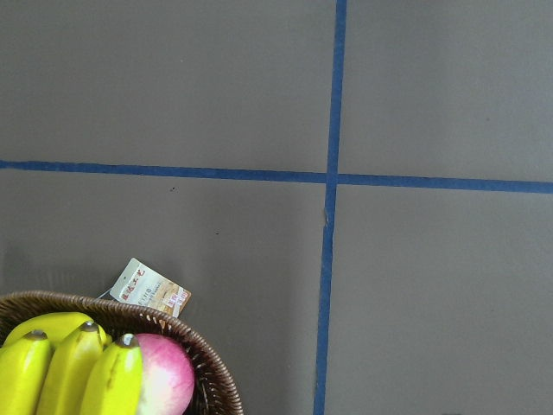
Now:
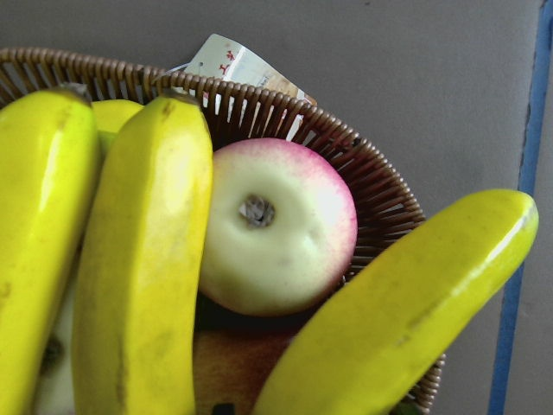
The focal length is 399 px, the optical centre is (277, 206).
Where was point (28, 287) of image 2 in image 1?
out of view
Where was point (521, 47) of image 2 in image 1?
[311, 253]
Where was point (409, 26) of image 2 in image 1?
[241, 246]
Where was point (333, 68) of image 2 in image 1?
[199, 273]
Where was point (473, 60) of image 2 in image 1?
[282, 264]
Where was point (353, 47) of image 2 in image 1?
[210, 260]
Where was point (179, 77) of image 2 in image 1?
[98, 303]
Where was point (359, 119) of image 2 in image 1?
[215, 302]
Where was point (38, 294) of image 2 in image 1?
out of view
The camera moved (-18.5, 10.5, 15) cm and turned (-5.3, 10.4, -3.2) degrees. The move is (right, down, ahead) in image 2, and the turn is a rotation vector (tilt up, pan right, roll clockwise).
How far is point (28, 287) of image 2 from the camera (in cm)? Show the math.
Match in image 1: out of view, so can't triangulate
Depth by eye: about 12.1 cm
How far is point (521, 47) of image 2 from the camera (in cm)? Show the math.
Match in image 1: (311, 253)
Lens distortion: small
Corrected for the turn = (311, 253) rotated by (5.3, -10.4, 3.2) degrees = (237, 216)
Disparity in x = 237 - 521 = -284 px
Pixels from centre = 237 - 277 = -40 px
Depth = (focal length * move right - pixels from centre * move ahead) / disparity = (399 * (-18.5) - (-40) * 15) / (-284) = (-7381.5 - (-600)) / (-284) = -6781.5 / (-284) = 23.9 cm
